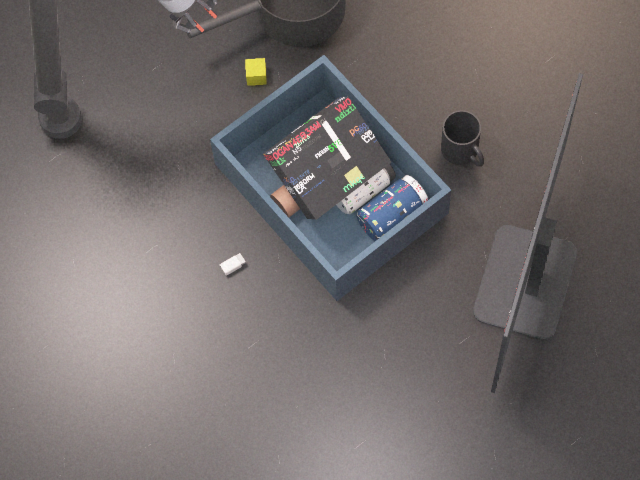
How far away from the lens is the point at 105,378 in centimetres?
343.4

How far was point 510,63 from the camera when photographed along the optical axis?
12.061 ft

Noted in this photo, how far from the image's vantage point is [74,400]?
11.214 ft

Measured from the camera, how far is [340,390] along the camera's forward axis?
11.192 feet

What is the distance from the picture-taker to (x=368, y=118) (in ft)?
11.618

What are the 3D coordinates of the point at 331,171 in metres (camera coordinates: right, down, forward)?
(0.023, -0.136, 3.427)

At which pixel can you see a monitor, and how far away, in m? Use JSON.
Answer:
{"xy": [540, 281], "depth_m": 3.384}

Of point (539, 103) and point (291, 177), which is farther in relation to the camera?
point (539, 103)

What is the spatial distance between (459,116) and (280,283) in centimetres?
50.5

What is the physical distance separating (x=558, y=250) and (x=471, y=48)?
0.499 metres

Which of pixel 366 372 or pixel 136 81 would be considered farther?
pixel 136 81

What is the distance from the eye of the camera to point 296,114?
364.0 centimetres

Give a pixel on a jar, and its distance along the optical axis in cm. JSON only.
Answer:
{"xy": [391, 207], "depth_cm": 346.7}

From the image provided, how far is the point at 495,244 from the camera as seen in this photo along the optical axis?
350.9 centimetres

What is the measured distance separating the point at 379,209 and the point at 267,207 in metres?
0.225

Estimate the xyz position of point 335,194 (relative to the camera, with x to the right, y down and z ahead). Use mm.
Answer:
(31, -91, 3432)

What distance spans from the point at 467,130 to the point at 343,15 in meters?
0.380

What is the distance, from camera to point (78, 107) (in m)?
3.628
